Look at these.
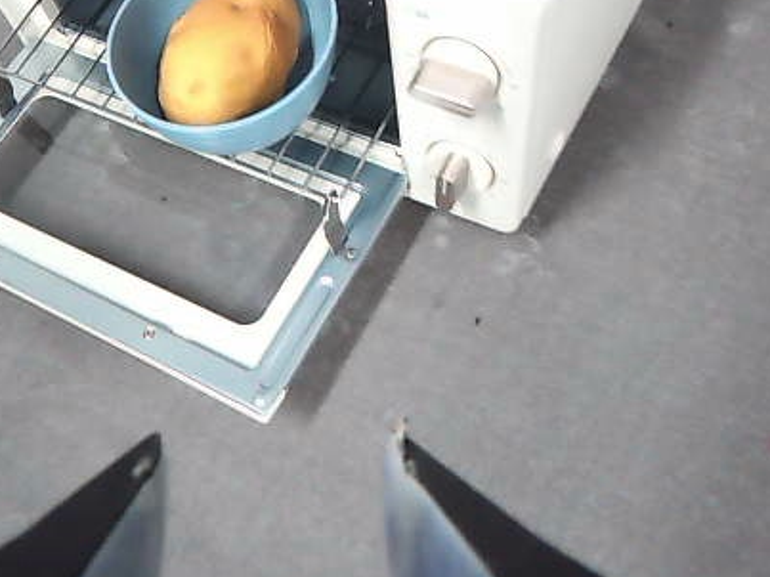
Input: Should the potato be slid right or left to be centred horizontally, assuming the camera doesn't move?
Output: right
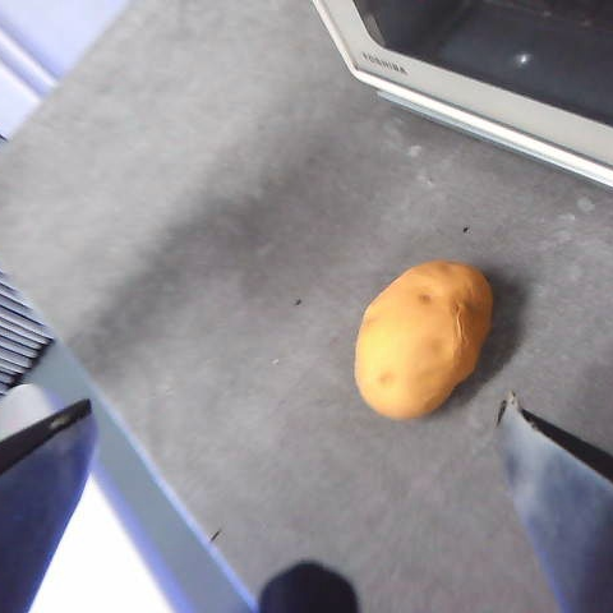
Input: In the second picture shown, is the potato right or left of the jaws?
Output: right
